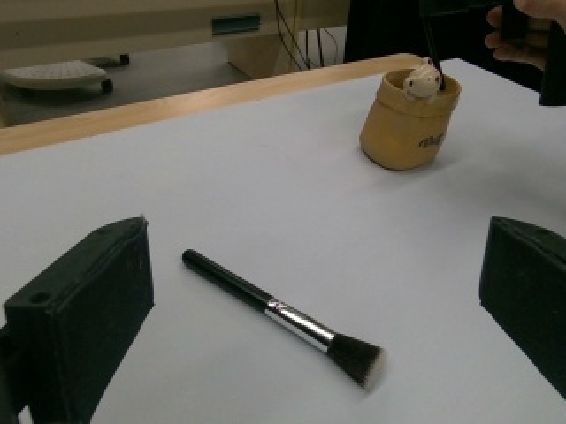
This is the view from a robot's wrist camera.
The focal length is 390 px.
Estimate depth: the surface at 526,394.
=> 22.1 cm
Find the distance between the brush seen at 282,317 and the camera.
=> 23.8 cm
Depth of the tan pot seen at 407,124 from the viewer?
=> 35.4 cm
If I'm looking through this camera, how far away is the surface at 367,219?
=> 32.6 cm
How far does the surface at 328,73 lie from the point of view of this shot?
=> 61.7 cm
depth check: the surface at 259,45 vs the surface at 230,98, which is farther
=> the surface at 259,45
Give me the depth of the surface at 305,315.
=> 23.9 cm
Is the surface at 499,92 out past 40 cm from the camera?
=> yes
